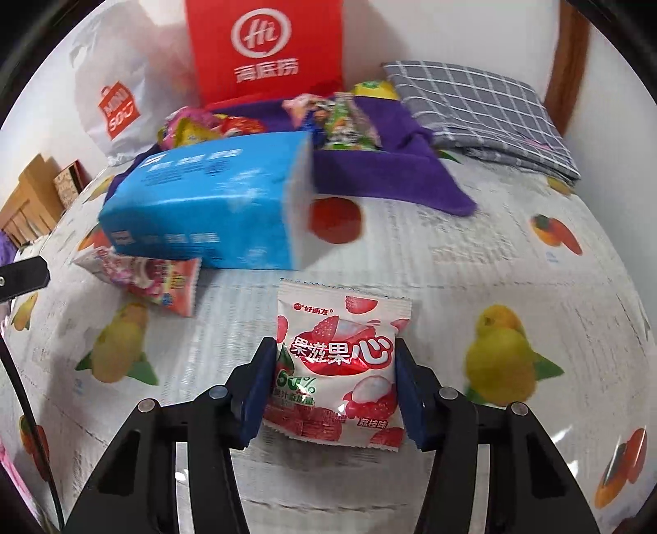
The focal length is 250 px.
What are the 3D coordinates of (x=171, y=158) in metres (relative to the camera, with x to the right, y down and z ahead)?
(-0.120, -0.089, 0.143)

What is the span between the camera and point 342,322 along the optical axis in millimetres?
112

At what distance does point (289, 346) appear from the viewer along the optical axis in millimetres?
106

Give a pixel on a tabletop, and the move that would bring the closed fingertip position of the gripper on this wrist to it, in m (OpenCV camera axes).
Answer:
(472,247), offset (0.101, -0.060, 0.036)

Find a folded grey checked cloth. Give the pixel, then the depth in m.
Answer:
[481,107], 0.285 m

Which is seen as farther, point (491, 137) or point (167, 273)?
point (491, 137)

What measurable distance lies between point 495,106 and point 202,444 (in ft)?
1.698

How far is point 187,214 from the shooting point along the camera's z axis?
0.397 ft

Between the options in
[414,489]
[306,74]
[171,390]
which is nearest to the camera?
[414,489]

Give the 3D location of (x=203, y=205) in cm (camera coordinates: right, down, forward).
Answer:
(-6.8, -3.9, 11.6)

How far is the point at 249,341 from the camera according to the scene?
128 mm

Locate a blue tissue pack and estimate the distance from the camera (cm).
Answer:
[205, 206], 11.7 cm

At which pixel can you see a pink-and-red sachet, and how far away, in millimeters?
(152, 284), 128 millimeters

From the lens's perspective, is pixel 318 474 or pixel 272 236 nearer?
pixel 318 474

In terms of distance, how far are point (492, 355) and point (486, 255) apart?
0.078m

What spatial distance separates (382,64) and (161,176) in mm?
401

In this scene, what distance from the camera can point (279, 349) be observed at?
0.106 meters

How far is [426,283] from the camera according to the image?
148 mm

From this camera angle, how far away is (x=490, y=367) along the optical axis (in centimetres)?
11.3

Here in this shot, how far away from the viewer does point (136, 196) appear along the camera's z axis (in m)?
0.121

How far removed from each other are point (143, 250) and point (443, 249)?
0.214 metres

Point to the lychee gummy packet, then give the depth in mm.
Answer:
(341,366), 98 mm
